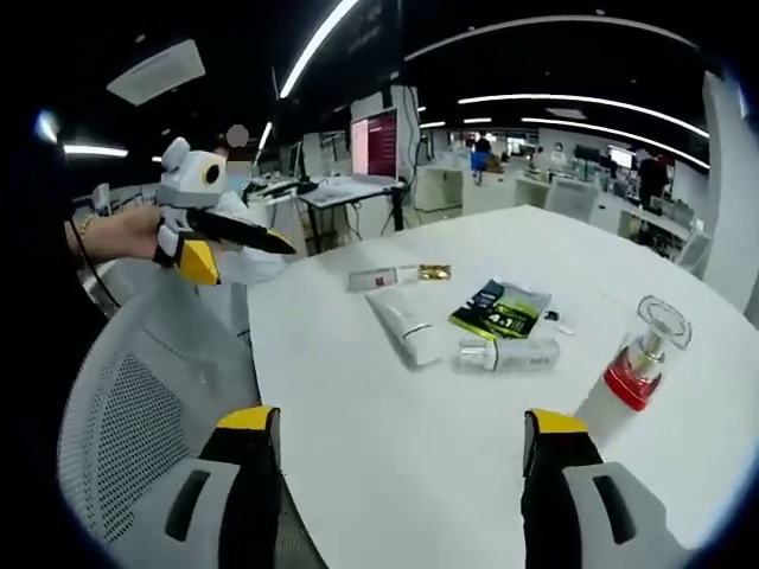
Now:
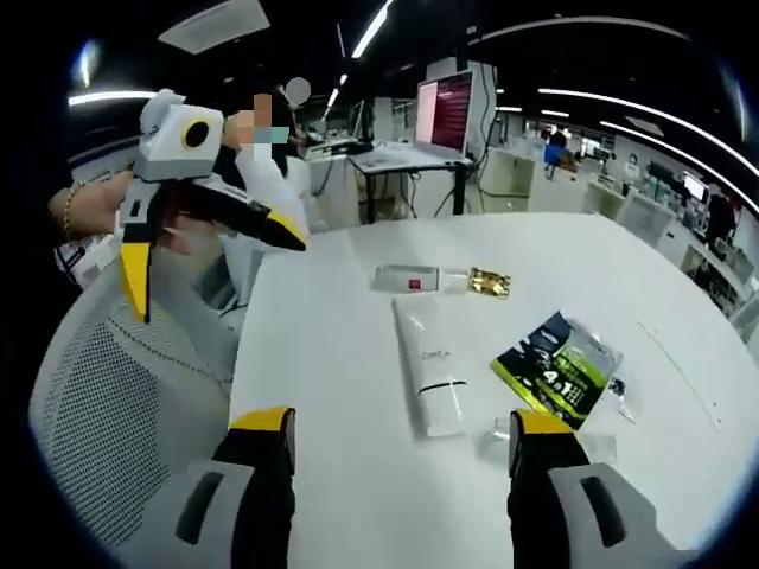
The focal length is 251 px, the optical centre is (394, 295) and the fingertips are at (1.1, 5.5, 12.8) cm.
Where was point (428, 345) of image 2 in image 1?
[400, 315]
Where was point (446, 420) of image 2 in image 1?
[426, 348]
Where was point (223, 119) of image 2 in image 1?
[225, 162]
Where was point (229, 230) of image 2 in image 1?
[236, 246]
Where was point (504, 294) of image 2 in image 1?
[447, 277]
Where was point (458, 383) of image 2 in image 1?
[427, 325]
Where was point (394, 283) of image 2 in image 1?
[364, 284]
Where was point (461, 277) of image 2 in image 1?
[414, 271]
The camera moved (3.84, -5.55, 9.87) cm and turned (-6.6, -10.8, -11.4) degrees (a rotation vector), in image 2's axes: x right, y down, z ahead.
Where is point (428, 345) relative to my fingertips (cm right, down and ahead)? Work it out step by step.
Match in image 1: (400, 315)
Lens distortion: small
With the camera's turn undone = (400, 315) rotated by (6.6, 10.8, 11.4) degrees = (446, 292)
Shift in y = 292 - 345 = -53 px
Pixels from centre = 292 - 295 = -3 px
Depth = (focal length × move down - pixels from centre × move ahead) / shift = (251 × (-5.55) - (-3) × 9.87) / (-53) = (-1393.05 - (-29.61)) / (-53) = -1363.44 / (-53) = 25.7 cm
Right of the camera = (x - centre x) × depth / focal length = (428 - 394) × 25.7 / 251 = 3.5 cm
Down from the camera = (y - centre y) × depth / focal length = (345 - 295) × 25.7 / 251 = 5.1 cm
From the fingertips = (right, down, depth) - fingertips = (3.5, 5.1, 25.7) - (1.1, 5.5, 12.8) = (2.4, -0.4, 12.9) cm
Would the fingertips close on that exact spot? no
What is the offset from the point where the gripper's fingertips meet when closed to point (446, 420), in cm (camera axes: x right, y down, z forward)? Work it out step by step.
Match in image 1: (426, 348)
Lens distortion: too large to triangulate
Estimated depth ≈ 17.3 cm
Right of the camera ≈ 4.0 cm
Down from the camera ≈ 9.6 cm
From the fingertips = (right, down, depth) - fingertips = (4.0, 9.6, 17.3) - (1.1, 5.5, 12.8) = (2.9, 4.1, 4.5) cm
Would the fingertips close on that exact spot? no
